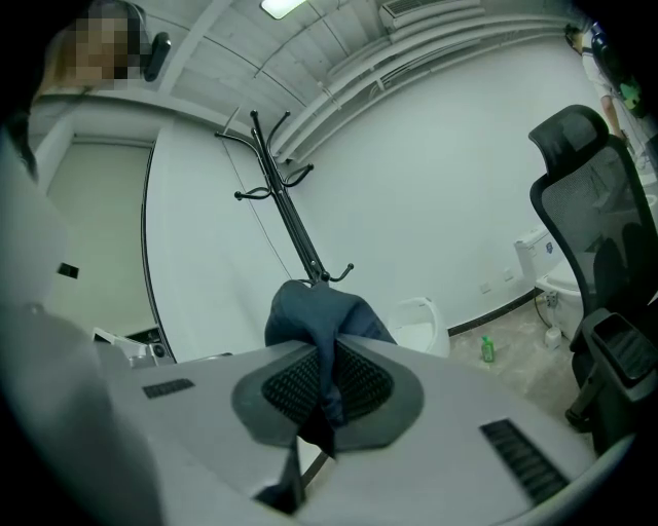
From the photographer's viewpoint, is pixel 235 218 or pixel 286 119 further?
pixel 286 119

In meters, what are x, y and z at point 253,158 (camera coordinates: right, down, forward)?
(-0.830, -1.102, 1.401)

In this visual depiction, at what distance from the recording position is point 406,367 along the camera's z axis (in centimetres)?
6.3

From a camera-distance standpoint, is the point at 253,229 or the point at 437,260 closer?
the point at 253,229

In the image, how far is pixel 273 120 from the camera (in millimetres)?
1405

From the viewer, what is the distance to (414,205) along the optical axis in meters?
1.27

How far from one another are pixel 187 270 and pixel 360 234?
1429 mm

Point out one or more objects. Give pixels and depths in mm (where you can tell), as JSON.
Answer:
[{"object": "stand", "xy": [289, 221], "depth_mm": 457}, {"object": "cap", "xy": [314, 313]}]

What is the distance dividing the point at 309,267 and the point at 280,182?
0.30 metres

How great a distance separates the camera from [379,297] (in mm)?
1525

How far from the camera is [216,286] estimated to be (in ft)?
2.29

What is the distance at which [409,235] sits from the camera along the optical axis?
1329mm

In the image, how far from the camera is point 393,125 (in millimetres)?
1237

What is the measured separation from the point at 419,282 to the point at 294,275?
3.678 ft

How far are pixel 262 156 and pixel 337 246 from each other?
128.7 cm

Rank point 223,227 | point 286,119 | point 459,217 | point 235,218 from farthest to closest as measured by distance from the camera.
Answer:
1. point 286,119
2. point 459,217
3. point 235,218
4. point 223,227

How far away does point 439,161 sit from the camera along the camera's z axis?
3.607ft

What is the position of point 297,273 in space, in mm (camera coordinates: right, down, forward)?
(-254, 103, 1190)
